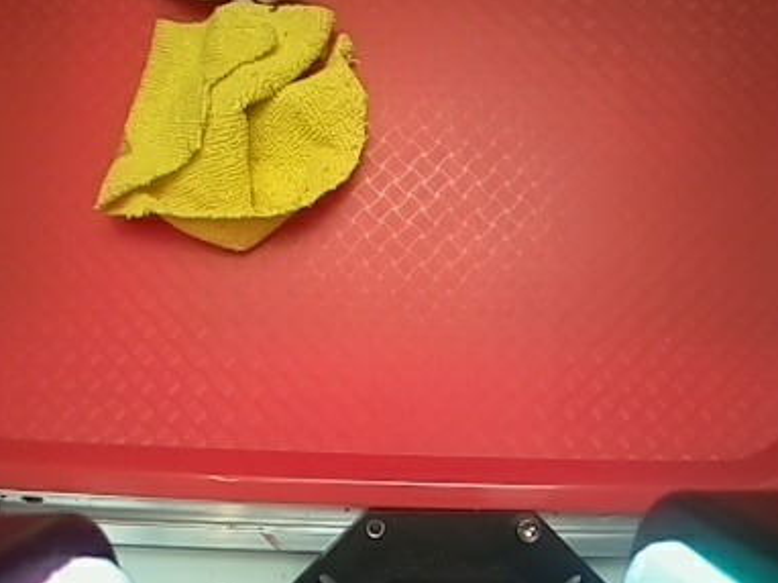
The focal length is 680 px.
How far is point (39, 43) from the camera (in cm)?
27.9
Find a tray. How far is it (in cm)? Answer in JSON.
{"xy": [573, 294], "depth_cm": 26.8}
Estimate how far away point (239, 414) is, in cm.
26.7
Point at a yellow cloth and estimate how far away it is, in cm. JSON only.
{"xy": [237, 141], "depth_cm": 26.0}
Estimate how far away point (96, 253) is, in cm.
27.3
